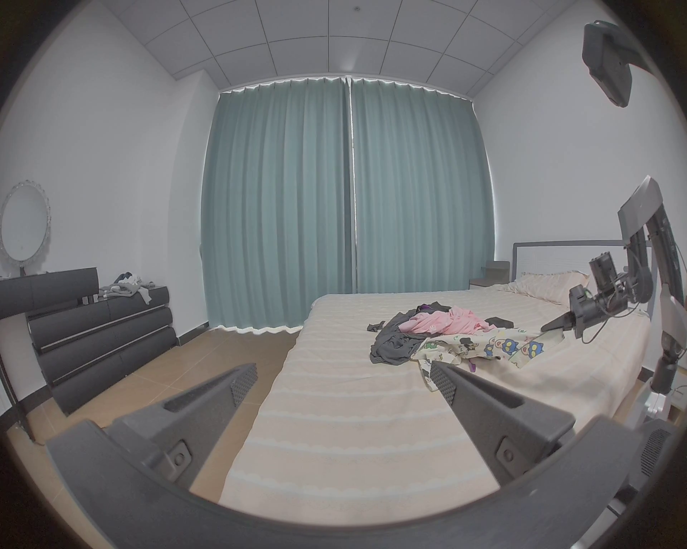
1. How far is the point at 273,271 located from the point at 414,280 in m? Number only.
1.42
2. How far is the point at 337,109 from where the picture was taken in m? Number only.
1.59
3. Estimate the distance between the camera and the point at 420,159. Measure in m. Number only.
1.69
